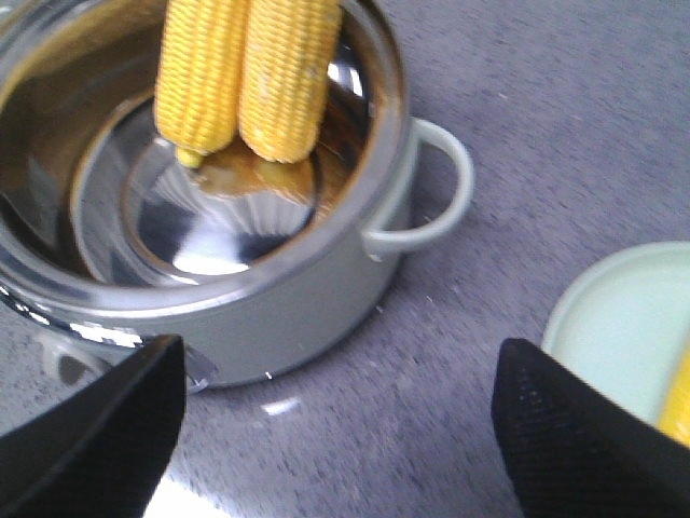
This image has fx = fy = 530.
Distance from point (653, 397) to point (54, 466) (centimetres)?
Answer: 33.5 cm
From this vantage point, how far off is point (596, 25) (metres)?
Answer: 0.467 m
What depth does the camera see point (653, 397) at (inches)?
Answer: 12.5 in
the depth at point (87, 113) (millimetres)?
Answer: 332 mm
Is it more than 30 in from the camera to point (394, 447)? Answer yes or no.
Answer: no
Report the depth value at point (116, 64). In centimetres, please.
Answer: 33.6 cm
